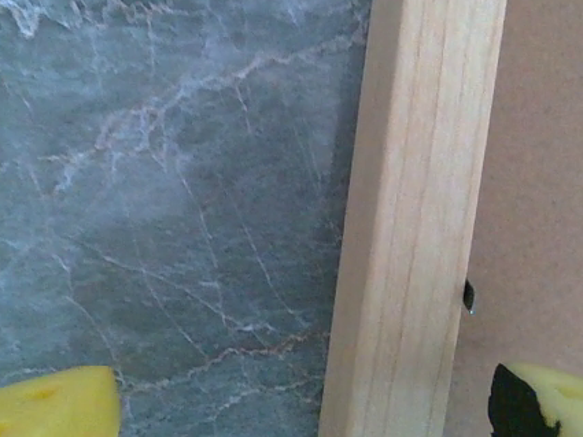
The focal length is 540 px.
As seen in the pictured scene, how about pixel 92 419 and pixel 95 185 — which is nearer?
pixel 92 419

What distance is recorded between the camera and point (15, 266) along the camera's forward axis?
11.4 cm

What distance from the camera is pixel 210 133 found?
0.370ft

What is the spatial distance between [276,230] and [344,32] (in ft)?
0.15

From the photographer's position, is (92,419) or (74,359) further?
(74,359)

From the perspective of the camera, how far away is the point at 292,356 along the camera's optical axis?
122mm

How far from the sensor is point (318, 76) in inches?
4.44

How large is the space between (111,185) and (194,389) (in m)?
0.05

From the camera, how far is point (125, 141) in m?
0.11

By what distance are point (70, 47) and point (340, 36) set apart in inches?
2.19

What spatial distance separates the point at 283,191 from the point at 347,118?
0.068ft

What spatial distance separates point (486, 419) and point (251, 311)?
6.1 cm

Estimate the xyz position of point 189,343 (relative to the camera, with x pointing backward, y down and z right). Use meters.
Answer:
(-0.120, 0.027, -0.022)

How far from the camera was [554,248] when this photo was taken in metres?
0.12

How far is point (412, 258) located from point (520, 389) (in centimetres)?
2.8

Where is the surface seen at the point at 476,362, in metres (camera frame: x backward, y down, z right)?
(-0.125, 0.033, 0.042)

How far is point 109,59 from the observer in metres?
0.11

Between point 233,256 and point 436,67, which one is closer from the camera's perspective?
point 436,67

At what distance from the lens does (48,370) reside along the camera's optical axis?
118mm

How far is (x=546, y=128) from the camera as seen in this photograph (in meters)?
0.12

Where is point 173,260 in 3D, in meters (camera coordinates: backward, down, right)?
(-0.116, 0.009, -0.025)
